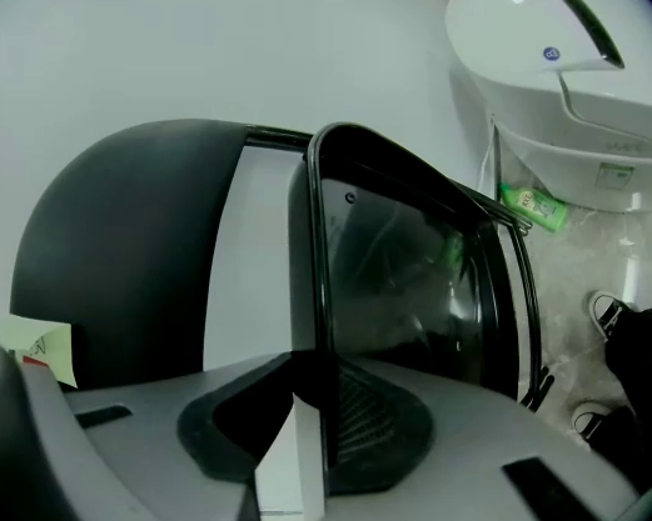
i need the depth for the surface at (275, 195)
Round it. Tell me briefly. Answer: About 0.20 metres from the camera.
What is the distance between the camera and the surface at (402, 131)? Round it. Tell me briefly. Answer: Roughly 0.28 metres.
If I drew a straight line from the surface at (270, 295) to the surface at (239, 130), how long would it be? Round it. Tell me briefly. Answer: Estimated: 0.18 metres.
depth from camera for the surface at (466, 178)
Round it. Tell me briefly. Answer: It's roughly 0.39 metres from the lens.
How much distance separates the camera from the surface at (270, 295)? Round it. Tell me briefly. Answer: About 0.21 metres from the camera.
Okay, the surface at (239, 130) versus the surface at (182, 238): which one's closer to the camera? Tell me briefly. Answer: The surface at (182, 238) is closer.
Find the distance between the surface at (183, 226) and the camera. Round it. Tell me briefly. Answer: 0.11 metres.
